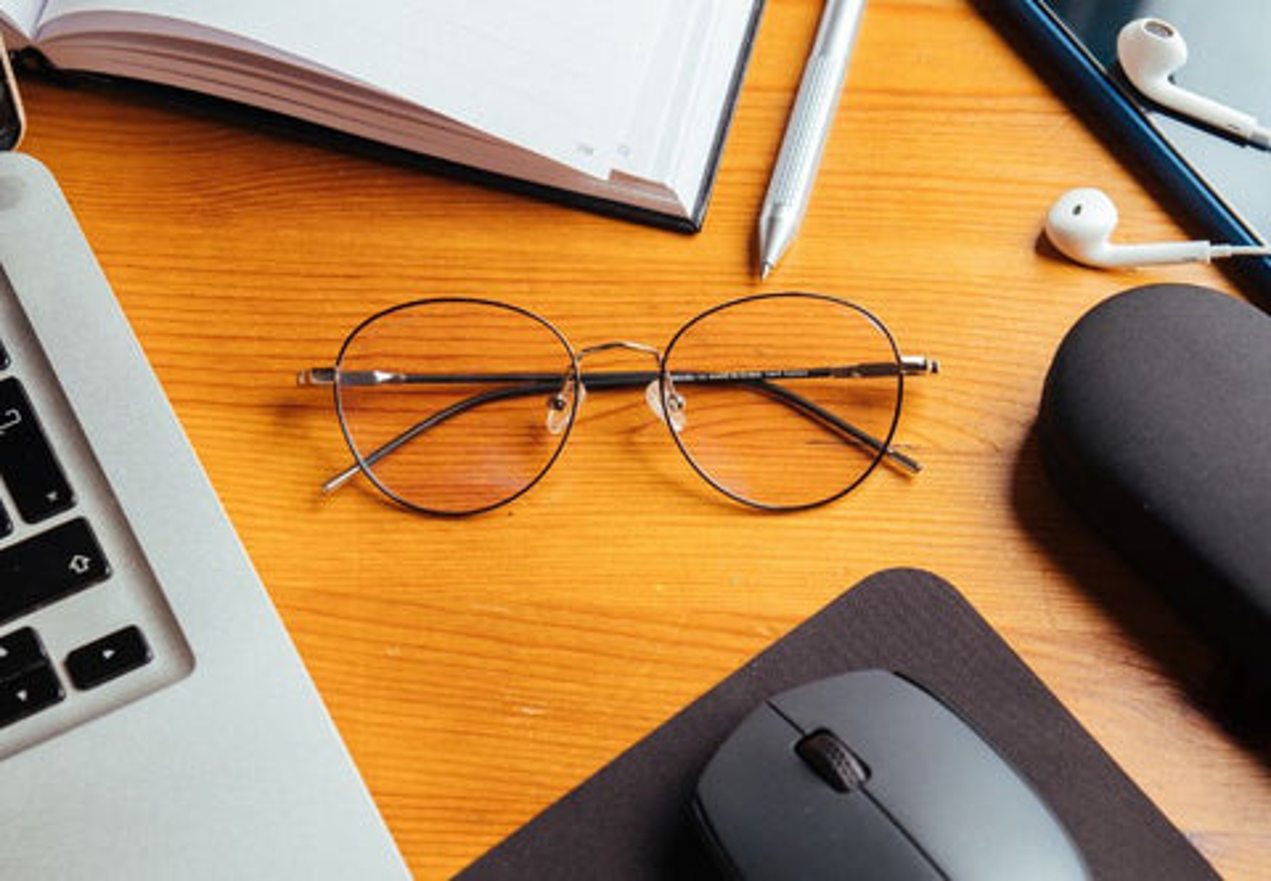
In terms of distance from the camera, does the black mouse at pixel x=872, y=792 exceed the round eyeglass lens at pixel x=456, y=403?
nope
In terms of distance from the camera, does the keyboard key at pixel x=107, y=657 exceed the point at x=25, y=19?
nope
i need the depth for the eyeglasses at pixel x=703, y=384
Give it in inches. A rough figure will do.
18
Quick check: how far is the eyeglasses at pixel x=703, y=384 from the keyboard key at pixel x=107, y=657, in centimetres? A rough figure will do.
14
